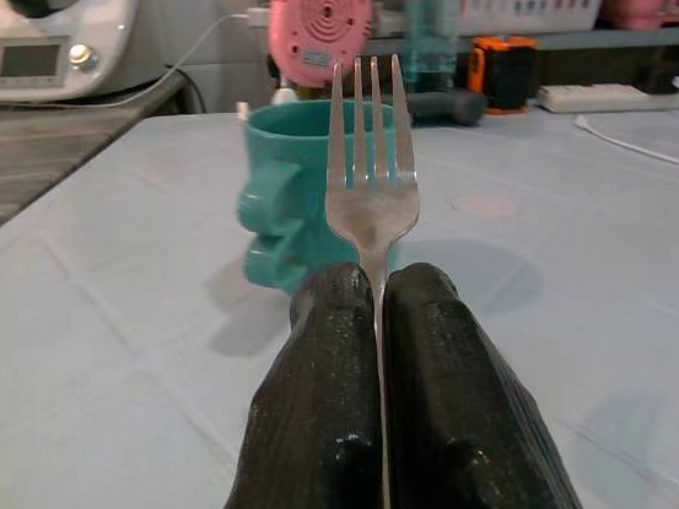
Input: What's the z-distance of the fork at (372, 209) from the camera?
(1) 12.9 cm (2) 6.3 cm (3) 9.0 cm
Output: 1
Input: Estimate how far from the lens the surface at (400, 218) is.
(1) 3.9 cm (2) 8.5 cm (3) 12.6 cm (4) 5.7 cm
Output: 3
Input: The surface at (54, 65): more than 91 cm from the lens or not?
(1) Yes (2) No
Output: 2
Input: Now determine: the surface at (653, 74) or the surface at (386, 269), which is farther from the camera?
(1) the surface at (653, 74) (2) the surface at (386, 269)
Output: 1
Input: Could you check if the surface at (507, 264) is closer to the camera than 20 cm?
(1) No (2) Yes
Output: 1
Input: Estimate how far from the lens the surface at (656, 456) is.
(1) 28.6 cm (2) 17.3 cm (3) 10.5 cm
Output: 2
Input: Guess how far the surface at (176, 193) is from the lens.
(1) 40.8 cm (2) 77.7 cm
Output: 1
